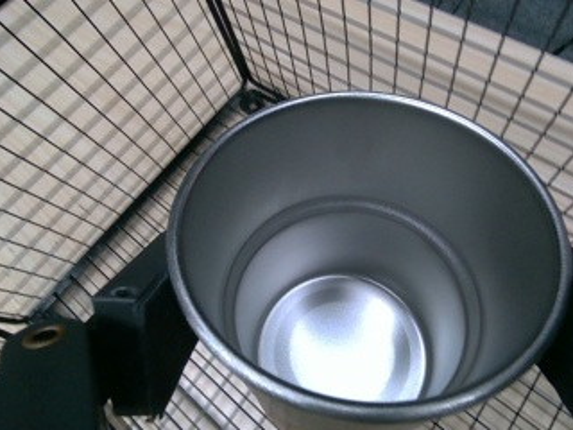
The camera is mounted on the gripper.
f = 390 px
Between the surface at (333, 244) and the surface at (414, 156), the one closer to the camera is the surface at (414, 156).
From the camera, the surface at (478, 65) is more distant than the steel cup at (366, 260) by 4.2 in.
Seen from the camera, the surface at (369, 58) lies at a depth of 9.2 in.
The surface at (414, 156) and the surface at (478, 65) are 7.3 in apart.
The estimated distance from the surface at (566, 146) to the steel cup at (366, 260) is 6.2 in.
The camera depth at the surface at (197, 412) is 7.8 in.
